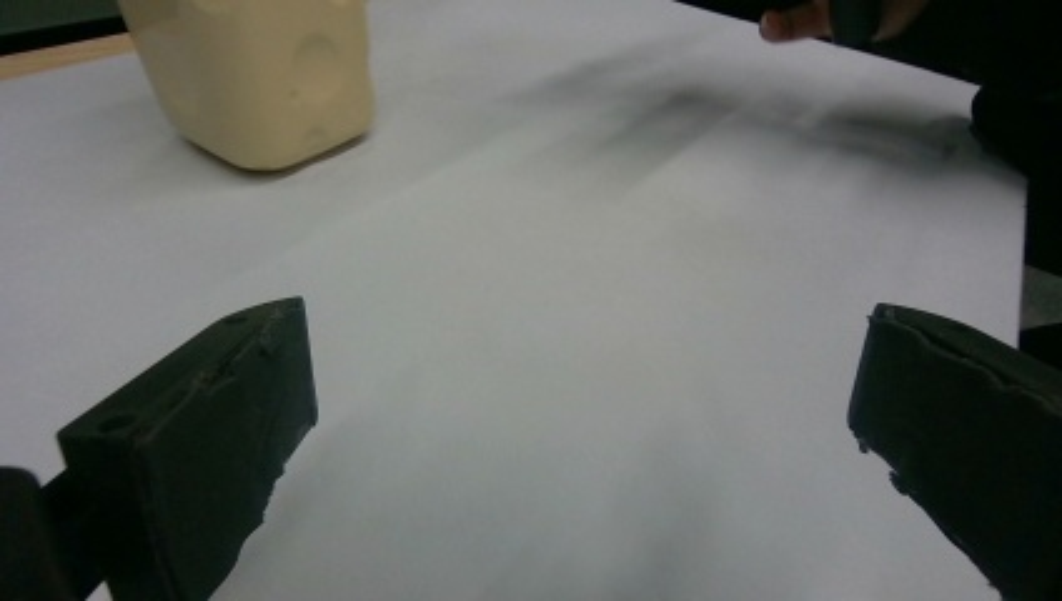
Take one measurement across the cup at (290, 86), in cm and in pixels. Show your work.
True size ≈ 9.9 cm
Endpoints: (151, 86), (371, 86)
Size in pixels = 371 − 151 = 220 px
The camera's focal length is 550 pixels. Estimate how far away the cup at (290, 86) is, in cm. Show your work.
Distance from the camera = focal length × true size ÷ size in pixels = 550 × 9.9 ÷ 220 = 24.8 cm
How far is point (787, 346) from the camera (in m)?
0.21
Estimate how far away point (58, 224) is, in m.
0.22
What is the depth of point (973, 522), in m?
0.07
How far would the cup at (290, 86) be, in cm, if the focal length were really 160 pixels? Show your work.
Distance from the camera = focal length × true size ÷ size in pixels = 160 × 9.9 ÷ 220 = 7.2 cm
